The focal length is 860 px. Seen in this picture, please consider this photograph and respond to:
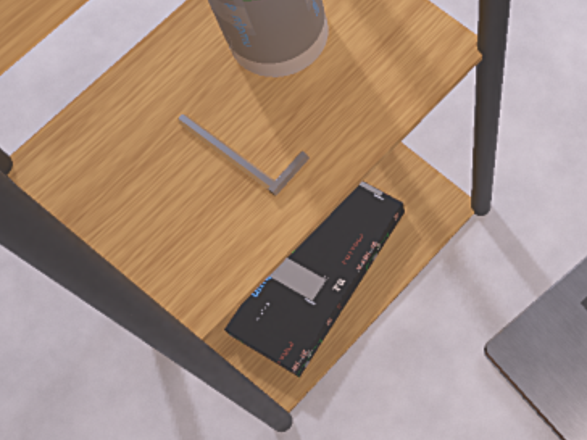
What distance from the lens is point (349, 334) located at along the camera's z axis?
0.707 m

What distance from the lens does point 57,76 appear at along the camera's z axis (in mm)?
857

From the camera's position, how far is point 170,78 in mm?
529

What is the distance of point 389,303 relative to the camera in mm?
712

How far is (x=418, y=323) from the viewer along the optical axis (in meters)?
0.705

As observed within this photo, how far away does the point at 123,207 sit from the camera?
0.502 m

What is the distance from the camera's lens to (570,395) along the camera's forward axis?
64.9cm

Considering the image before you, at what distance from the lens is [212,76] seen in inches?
20.65
